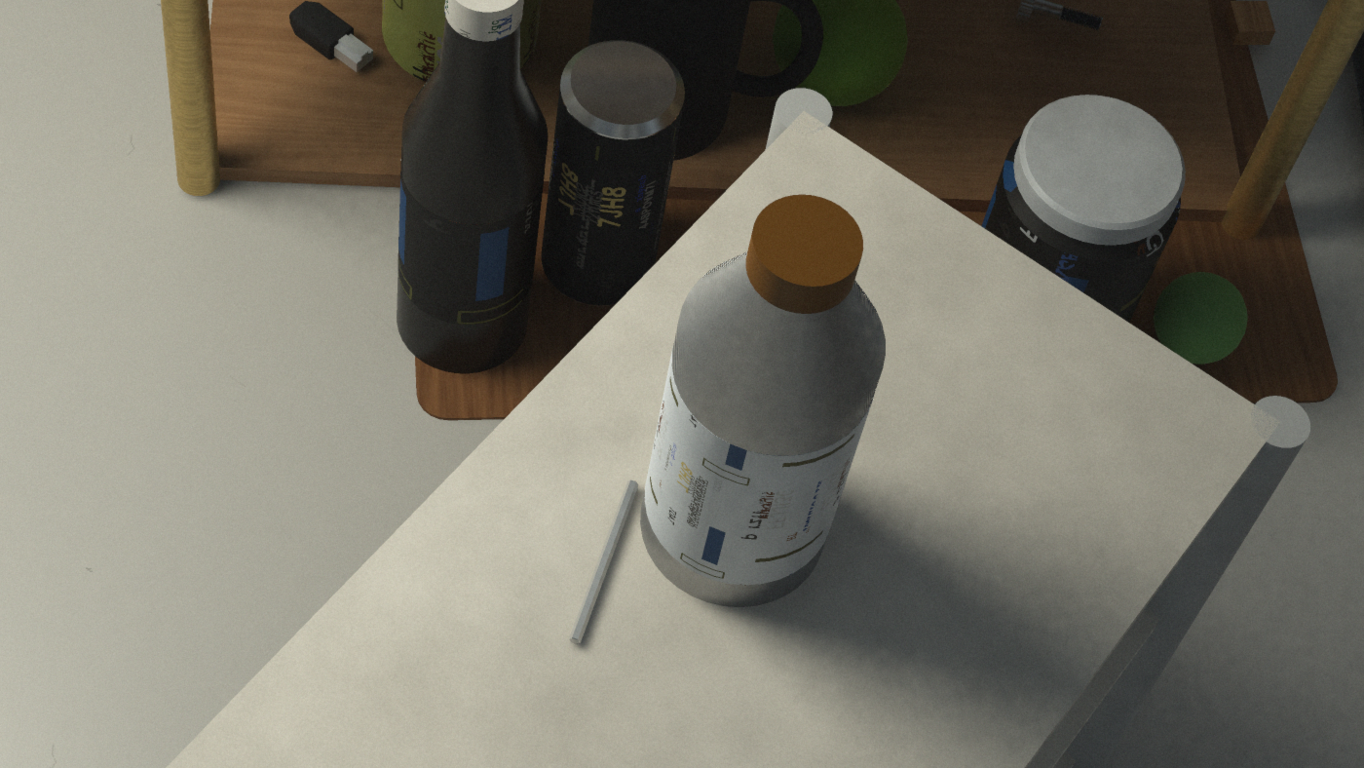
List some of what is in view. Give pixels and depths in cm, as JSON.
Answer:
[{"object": "plug", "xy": [329, 35], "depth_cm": 120.6}]

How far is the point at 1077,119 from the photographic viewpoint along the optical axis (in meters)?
1.084

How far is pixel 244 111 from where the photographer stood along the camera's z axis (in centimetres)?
119.1

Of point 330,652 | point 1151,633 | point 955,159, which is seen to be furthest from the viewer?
point 955,159

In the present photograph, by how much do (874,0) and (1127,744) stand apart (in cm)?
36.9

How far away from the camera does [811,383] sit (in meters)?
0.690

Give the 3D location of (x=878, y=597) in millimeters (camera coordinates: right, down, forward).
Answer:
(62, 67, 794)

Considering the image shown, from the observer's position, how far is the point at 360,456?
1112 mm

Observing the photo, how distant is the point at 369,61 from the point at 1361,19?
46.1 centimetres

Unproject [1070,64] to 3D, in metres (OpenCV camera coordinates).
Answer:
(0.194, -0.160, 1.265)

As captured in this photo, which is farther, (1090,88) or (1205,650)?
(1090,88)

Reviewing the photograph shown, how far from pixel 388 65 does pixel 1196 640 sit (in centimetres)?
46.6

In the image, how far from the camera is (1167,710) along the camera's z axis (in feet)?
3.575

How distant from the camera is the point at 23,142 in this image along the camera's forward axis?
1.182 m

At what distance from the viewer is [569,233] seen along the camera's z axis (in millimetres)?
1123

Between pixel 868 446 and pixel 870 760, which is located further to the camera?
pixel 868 446

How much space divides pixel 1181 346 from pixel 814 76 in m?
0.213

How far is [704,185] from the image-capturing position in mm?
1199
